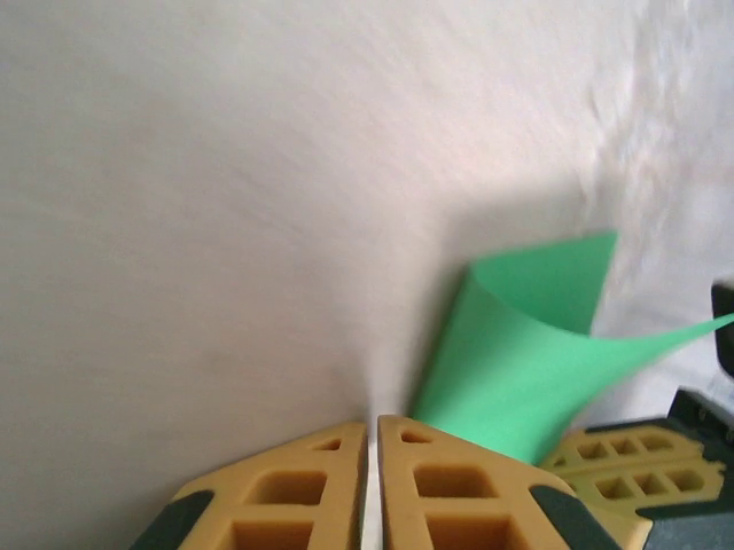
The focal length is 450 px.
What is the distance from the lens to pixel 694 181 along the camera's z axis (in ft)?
0.640

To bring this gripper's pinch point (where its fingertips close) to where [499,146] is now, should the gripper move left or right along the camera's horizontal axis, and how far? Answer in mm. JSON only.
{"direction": "right", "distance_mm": 28}

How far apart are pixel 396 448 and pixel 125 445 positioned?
41 millimetres

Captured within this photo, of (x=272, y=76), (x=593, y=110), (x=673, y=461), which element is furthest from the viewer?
(x=673, y=461)

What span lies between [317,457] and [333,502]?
0.51 inches

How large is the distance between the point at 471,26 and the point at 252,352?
2.67 inches

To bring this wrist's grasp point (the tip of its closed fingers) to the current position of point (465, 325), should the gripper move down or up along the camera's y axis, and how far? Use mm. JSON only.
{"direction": "up", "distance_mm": 22}

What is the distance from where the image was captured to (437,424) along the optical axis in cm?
10.5

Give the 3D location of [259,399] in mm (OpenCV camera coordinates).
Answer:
(-17, 21, 73)

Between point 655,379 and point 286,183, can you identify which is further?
point 655,379

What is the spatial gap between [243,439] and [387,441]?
0.025m

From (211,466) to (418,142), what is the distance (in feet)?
0.210

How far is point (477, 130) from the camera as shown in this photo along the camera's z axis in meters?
0.088

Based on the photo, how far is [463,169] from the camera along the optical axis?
8.9 centimetres

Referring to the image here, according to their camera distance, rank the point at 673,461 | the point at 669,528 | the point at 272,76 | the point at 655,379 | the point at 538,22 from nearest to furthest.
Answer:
the point at 272,76 → the point at 538,22 → the point at 669,528 → the point at 673,461 → the point at 655,379

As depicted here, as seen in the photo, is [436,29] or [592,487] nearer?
[436,29]

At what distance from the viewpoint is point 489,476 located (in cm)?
6.7

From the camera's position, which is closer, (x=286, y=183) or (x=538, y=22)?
(x=286, y=183)

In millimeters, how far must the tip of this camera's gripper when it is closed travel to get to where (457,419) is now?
26

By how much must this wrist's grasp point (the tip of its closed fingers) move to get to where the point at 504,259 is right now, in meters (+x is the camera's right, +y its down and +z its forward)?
(0.034, -0.037, 0.016)

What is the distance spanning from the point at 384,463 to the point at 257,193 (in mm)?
47

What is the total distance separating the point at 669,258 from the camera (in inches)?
8.08

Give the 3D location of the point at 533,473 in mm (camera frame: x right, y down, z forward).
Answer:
(26, 30, 67)

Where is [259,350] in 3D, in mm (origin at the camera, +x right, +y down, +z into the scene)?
(-16, 12, 70)

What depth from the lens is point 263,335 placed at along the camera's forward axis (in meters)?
0.070

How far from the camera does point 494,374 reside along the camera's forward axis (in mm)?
103

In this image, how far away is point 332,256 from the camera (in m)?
0.074
